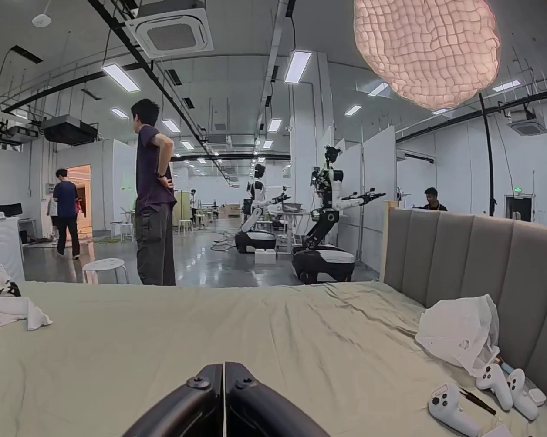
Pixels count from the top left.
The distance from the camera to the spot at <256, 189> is 4.18 m.
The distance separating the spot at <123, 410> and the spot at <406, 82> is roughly 1.68 m.
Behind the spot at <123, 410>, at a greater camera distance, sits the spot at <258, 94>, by 6.65 m.
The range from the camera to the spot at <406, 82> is 1.12 m.
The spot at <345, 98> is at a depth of 6.68 m.
